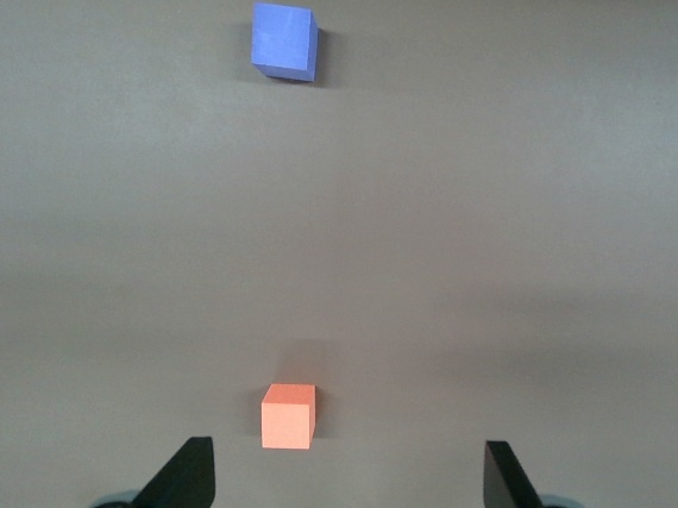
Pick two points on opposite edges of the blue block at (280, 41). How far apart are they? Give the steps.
Physical span: about 6.7 cm
Edges: (252, 40), (316, 43)
Span in the image = sqrt((316 - 252)^2 + (43 - 40)^2) = 64 px
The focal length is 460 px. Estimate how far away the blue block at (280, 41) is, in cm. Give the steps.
Distance = focal length * physical span / span in the image = 460 * 6.7 / 64 = 48.2 cm
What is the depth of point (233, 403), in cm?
63.6
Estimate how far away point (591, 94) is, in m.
0.56
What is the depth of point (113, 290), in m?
0.60
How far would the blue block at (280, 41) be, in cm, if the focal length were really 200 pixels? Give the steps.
Distance = focal length * physical span / span in the image = 200 * 6.7 / 64 = 20.9 cm
